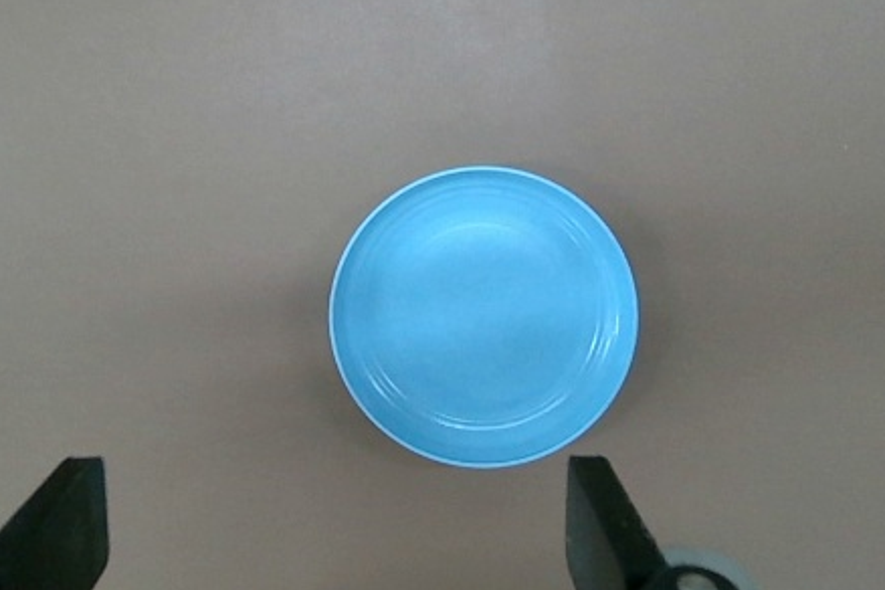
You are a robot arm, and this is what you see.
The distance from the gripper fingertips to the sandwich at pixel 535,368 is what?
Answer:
sandwich not visible
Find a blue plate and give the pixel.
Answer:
483,316
